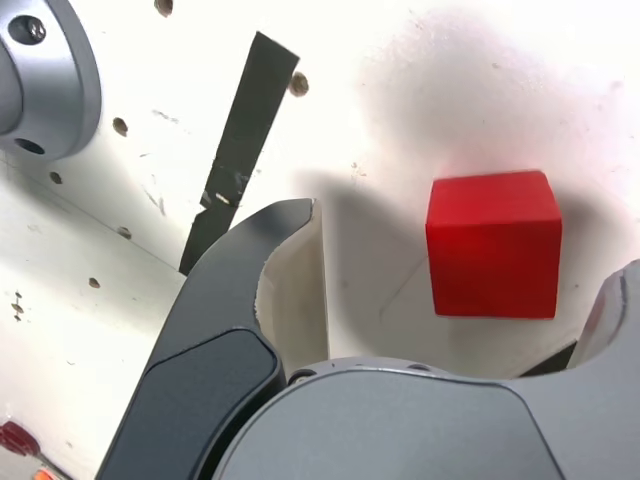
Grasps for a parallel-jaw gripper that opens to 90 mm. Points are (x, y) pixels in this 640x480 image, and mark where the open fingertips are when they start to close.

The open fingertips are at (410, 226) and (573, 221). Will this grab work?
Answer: Yes

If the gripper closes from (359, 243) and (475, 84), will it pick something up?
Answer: No

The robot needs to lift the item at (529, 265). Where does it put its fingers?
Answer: [[406, 233], [578, 224]]

